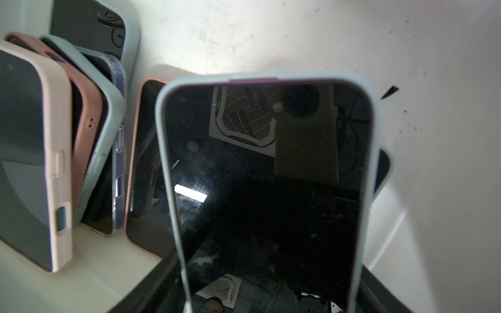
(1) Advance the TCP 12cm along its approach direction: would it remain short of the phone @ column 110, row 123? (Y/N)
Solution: N
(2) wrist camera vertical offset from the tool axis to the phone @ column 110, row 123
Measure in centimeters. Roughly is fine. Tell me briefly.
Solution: Shift 5cm up to line up.
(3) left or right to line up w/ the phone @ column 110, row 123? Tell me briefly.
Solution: I'd say left.
